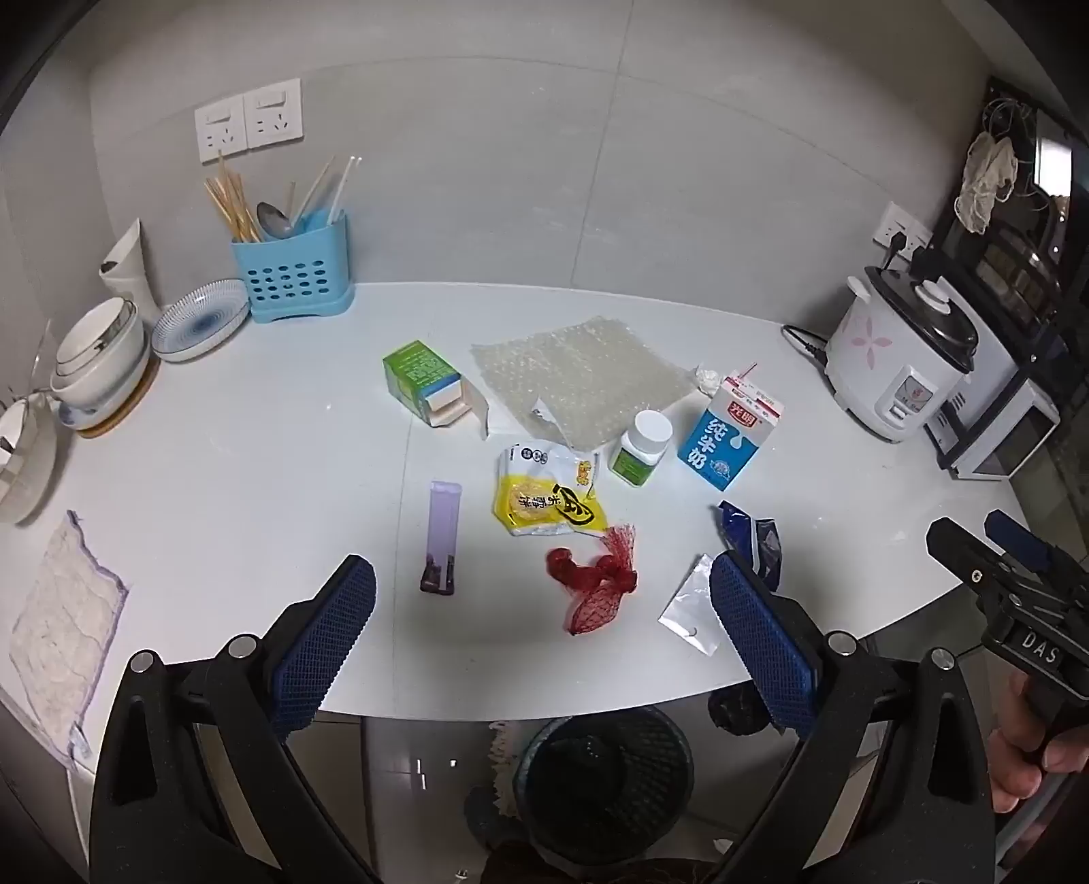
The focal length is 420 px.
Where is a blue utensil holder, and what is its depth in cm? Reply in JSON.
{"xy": [300, 274], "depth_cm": 44.4}
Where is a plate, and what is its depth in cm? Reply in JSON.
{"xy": [205, 317], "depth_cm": 46.2}
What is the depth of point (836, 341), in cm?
54.2
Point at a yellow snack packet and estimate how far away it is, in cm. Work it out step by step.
Position in the image: (546, 480)
Edges: (497, 487), (593, 488)
Size in the image = sqrt((593 - 497)**2 + (488 - 487)**2) = 96 px
Actual size ~ 8.8 cm
Depth = focal length * actual size / size in the image = 420 * 8.8 / 96 = 38.5 cm
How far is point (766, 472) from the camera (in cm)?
43.9
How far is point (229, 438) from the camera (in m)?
0.361
